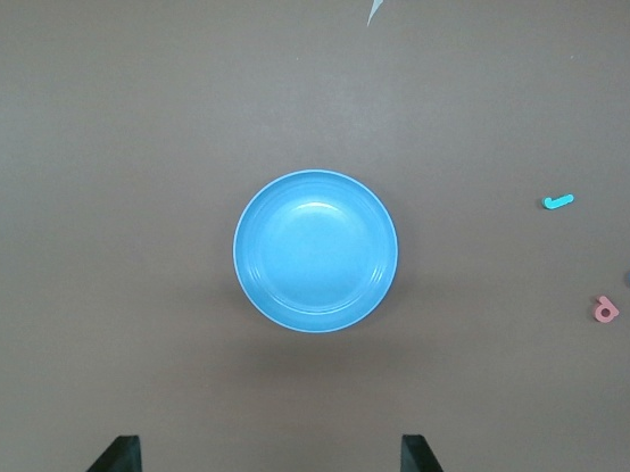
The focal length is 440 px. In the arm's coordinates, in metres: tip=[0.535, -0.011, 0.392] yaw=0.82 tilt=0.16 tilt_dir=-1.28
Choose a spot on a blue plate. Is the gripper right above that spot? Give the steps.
Blue plate: pixel (315, 241)
Where the gripper would land: (318, 255)
Gap right in the image: about -0.003 m
Gap up in the image: about 0.016 m
Image right, in the arm's axes = (cos(yaw), sin(yaw)) = (cos(0.82), sin(0.82)) = (0.682, 0.731)
Image up, in the arm's axes = (-sin(yaw), cos(yaw)) = (-0.731, 0.682)
Move = gap right * image right + gap up * image up = -0.003 * (0.682, 0.731) + 0.016 * (-0.731, 0.682) = (-0.014, 0.009) m
Goal = tip + move = (0.535, -0.011) + (-0.014, 0.009) = (0.521, -0.002) m
Length of the move = sqrt((-0.014)^2 + 0.009^2) = 0.017 m
Lined up (within 0.02 m)? 0.017 < 0.02, so yes
